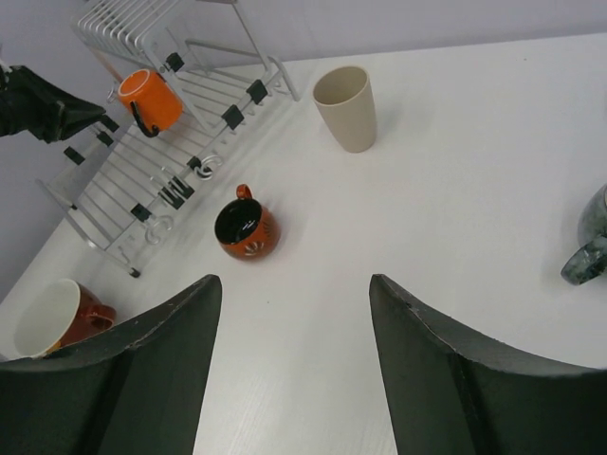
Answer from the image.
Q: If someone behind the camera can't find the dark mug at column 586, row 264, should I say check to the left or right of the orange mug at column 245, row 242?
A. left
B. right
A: B
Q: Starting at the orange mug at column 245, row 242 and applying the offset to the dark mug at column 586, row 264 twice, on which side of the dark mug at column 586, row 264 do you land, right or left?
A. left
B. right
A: B
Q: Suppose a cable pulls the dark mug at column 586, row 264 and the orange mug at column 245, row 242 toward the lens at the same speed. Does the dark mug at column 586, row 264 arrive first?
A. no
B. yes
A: B
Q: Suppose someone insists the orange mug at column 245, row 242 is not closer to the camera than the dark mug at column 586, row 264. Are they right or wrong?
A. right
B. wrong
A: A
